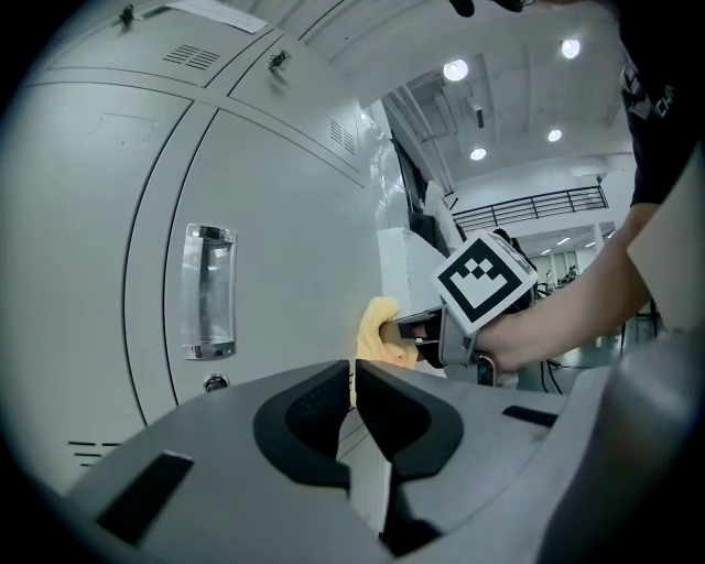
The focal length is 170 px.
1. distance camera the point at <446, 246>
89.7 cm
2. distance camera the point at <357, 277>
25.1 cm
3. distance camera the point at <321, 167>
21.6 cm
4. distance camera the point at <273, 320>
14.9 cm
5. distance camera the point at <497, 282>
10.8 cm
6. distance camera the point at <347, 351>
21.8 cm
